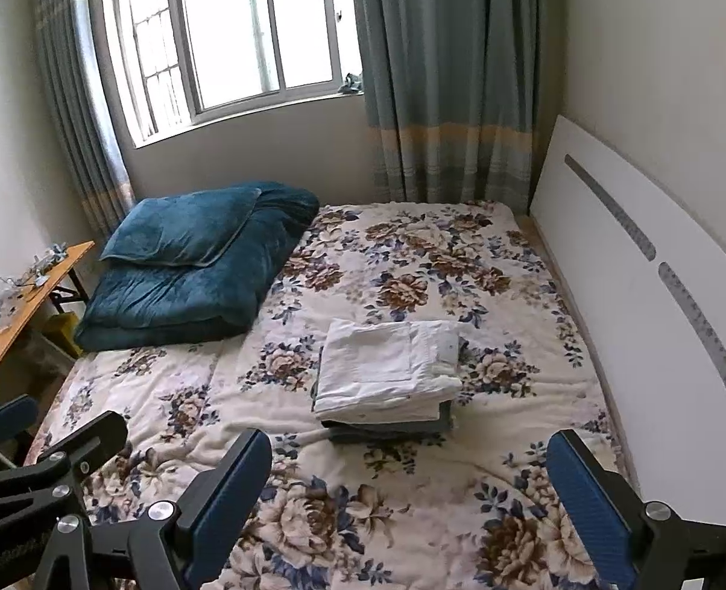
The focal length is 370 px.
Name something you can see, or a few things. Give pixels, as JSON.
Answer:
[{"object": "wooden worktop", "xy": [18, 322]}]

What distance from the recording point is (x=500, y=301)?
4.148 feet

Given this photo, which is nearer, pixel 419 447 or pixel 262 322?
pixel 419 447

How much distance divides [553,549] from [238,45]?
2.698 meters

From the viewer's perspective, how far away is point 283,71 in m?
1.881

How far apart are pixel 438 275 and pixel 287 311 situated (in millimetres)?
588

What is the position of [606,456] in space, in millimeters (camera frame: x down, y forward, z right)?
(412, 743, 633)

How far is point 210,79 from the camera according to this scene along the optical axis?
6.233ft

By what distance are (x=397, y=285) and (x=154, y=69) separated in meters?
2.199

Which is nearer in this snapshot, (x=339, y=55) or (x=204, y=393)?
(x=204, y=393)

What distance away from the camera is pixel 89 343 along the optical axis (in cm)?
127.2

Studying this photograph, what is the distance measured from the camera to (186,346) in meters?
1.256

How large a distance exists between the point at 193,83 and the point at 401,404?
2.241 m

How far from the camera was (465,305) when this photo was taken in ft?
4.156

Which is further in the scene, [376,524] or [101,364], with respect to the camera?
[101,364]

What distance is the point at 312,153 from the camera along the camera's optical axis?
1.983 meters

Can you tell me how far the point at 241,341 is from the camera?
1.244m

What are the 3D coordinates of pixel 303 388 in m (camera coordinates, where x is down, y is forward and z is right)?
(0.272, 1.057, -0.178)
